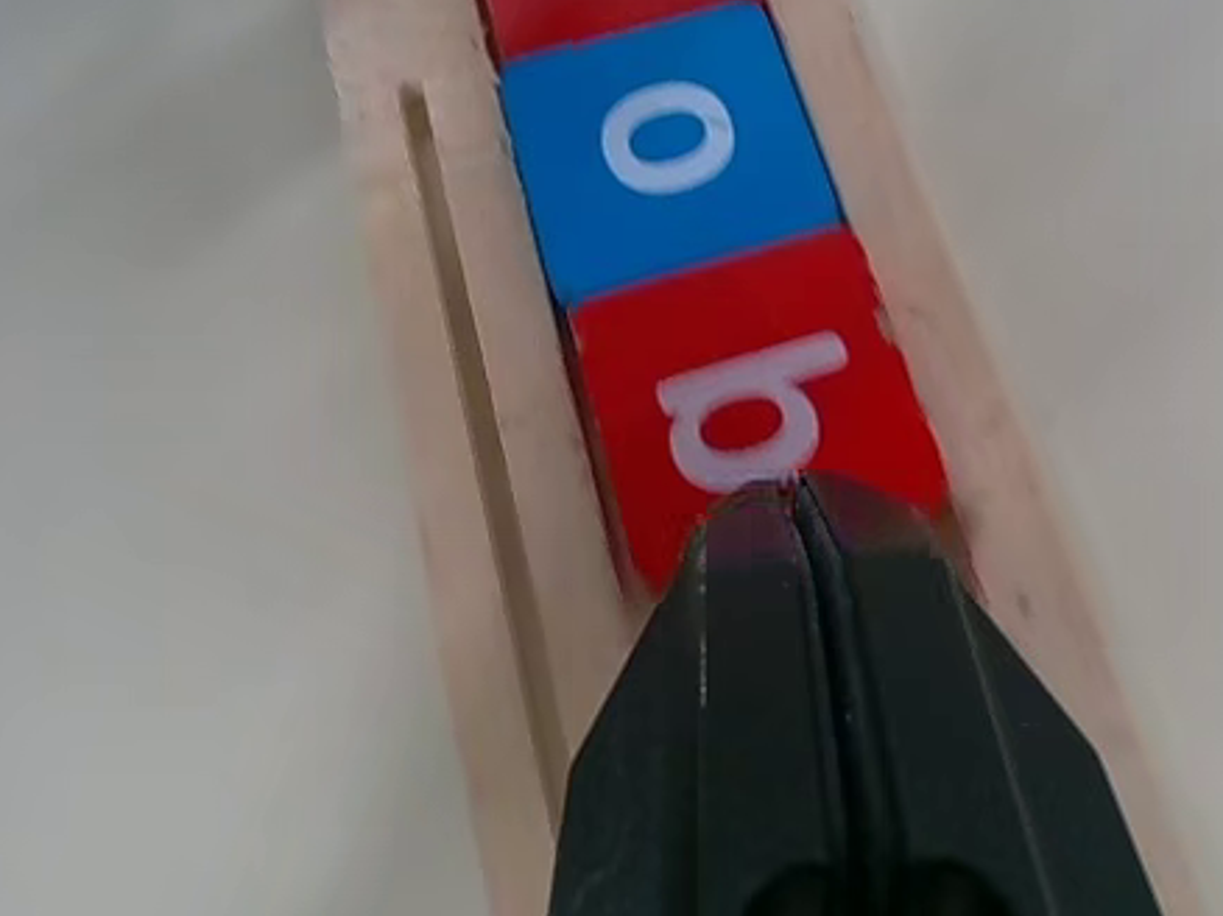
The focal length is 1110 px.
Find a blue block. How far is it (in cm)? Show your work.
Pixel: (668, 152)
Endpoints: (526, 188), (801, 104)
Size in the image = √((801 - 526)² + (188 - 104)²) = 288 px
Physical size ≈ 3.1 cm
Depth = focal length · physical size / size in the image = 1110 · 3.1 / 288 = 11.9 cm
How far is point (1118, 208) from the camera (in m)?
0.13
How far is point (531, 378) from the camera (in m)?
0.12
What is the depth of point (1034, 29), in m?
0.14
